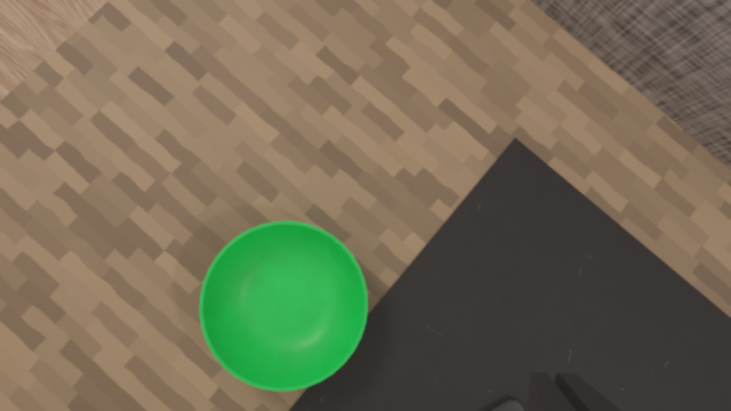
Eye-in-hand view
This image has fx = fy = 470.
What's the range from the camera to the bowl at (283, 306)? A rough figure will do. around 44 centimeters
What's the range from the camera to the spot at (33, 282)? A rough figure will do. around 44 centimeters
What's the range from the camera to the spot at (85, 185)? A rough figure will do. around 45 centimeters
